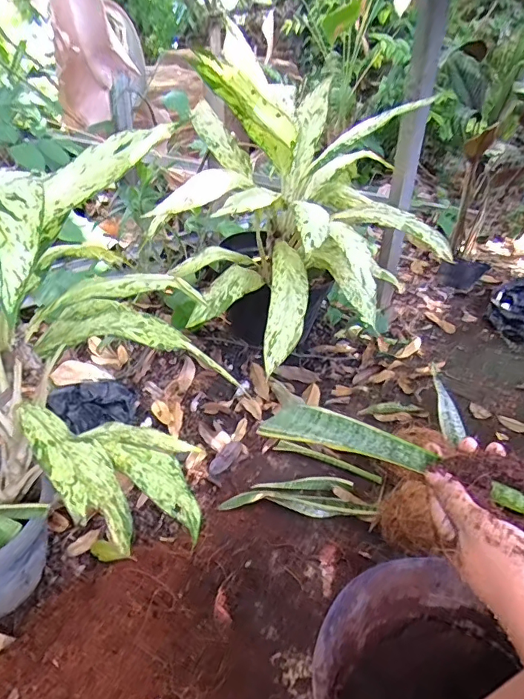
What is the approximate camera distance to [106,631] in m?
0.650

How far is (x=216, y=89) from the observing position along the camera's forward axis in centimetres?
73.5

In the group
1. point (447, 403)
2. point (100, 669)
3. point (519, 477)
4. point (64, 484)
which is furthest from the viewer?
point (447, 403)

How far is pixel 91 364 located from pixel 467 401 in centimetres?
87.2

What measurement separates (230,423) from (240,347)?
22.8 cm

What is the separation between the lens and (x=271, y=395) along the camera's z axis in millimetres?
1129

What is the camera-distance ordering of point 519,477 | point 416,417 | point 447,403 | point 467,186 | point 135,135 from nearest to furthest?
point 519,477
point 135,135
point 447,403
point 416,417
point 467,186

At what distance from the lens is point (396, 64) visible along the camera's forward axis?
1.722 meters

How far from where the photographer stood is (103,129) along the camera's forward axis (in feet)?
5.231

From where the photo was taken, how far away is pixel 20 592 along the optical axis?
2.322 feet

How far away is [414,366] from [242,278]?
53.1cm

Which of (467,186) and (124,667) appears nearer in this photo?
(124,667)

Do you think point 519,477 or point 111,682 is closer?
point 519,477

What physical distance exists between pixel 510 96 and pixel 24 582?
57.14 inches

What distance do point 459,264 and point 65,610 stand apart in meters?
1.376

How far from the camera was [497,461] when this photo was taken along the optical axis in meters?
0.308

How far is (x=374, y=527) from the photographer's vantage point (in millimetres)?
803

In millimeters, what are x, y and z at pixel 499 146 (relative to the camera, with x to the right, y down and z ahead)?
(605, -517, 1214)

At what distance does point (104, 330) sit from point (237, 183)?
390mm

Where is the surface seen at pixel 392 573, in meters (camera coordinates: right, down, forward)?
(0.147, 0.252, 0.538)

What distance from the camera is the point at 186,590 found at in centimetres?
75.9

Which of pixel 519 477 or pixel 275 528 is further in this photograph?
pixel 275 528

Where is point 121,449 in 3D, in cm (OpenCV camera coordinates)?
(-18.2, 13.0, 62.1)
